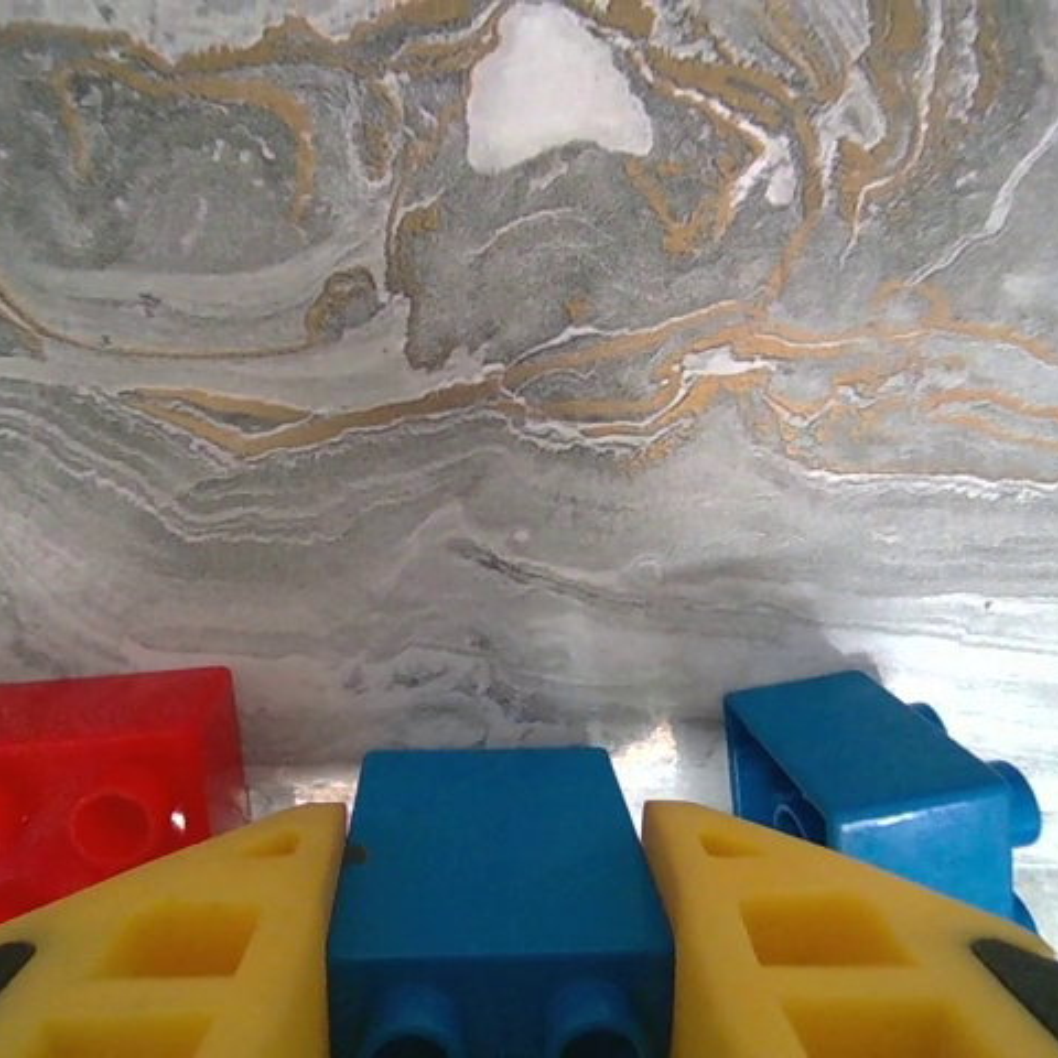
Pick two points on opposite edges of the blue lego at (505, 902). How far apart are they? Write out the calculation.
Physical span ~ 3.0 cm
Endpoints: (336, 902), (660, 902)
Apparent span = 660 - 336 = 324 px
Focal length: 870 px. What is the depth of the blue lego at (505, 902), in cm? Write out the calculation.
Distance = focal length * physical span / apparent span = 870 * 3.0 / 324 = 8.1 cm
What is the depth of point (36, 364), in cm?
10.1
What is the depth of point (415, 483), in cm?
10.7
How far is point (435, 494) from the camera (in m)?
0.11
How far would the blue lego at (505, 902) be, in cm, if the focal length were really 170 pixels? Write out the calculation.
Distance = focal length * physical span / apparent span = 170 * 3.0 / 324 = 1.6 cm
